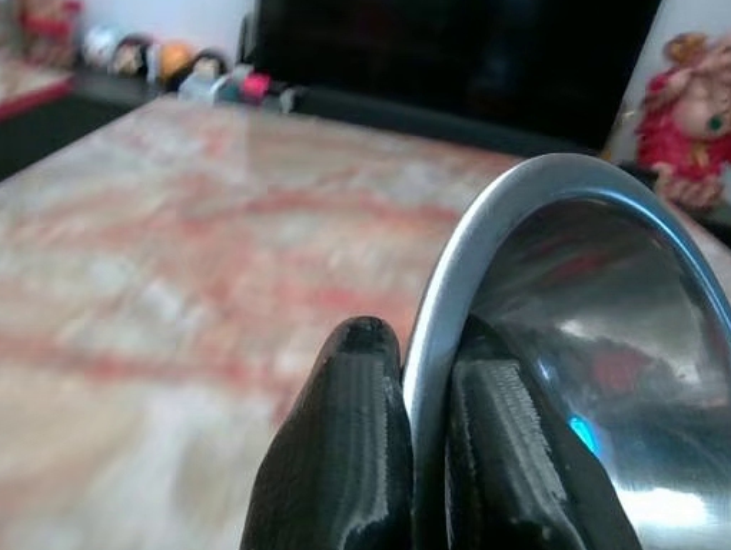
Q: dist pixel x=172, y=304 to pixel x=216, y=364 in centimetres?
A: 8.0
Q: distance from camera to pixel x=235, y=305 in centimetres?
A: 44.6
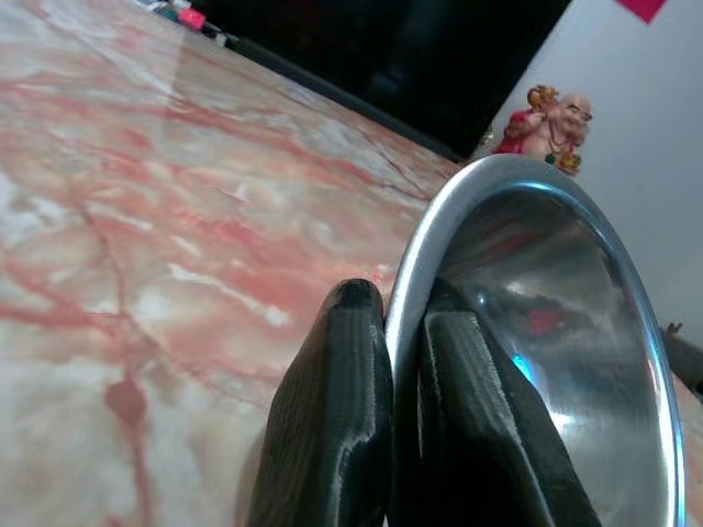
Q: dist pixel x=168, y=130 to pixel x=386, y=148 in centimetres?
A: 40.8
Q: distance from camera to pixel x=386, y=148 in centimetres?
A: 73.7
